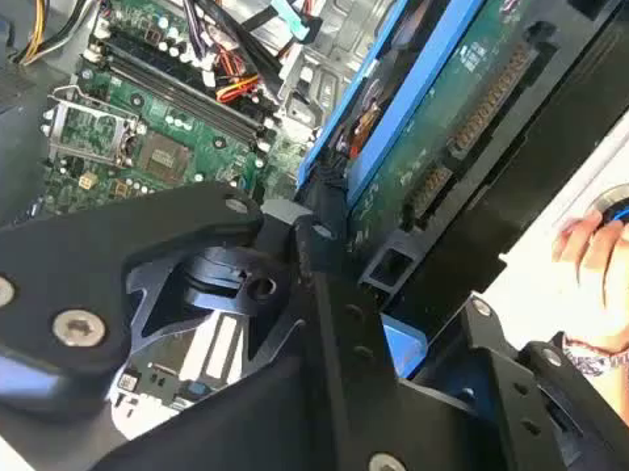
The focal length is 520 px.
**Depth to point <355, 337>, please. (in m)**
0.083 metres

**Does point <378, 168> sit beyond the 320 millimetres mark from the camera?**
No

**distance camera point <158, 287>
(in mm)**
96 millimetres

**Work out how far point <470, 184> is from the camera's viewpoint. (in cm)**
11.0 centimetres

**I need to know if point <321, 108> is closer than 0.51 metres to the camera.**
Yes

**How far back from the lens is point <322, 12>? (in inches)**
11.0 inches

